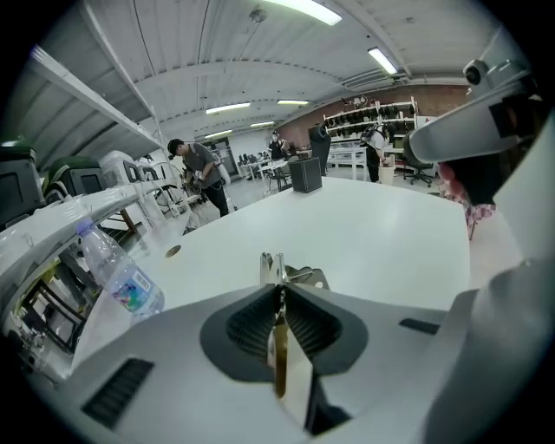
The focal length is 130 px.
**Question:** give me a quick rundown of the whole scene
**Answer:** It's a wide fisheye view over a white tabletop in a large workshop or lab with strip lights on the ceiling. A gripper is in the foreground, and a dark box-shaped object sits at the far end of the table. Several people are in the background, with loaded shelves along the back wall.

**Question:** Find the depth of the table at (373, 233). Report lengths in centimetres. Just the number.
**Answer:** 22.3

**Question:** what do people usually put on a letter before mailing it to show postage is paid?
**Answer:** A postage stamp

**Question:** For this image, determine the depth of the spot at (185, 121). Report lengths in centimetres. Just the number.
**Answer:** 274.1

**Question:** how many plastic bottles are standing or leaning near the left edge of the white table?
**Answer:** There is one plastic bottle there.

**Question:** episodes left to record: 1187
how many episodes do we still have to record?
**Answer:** There are 1187 episodes left to record.

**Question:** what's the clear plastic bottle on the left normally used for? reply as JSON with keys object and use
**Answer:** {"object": "plastic bottle", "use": "holding water or another drink"}

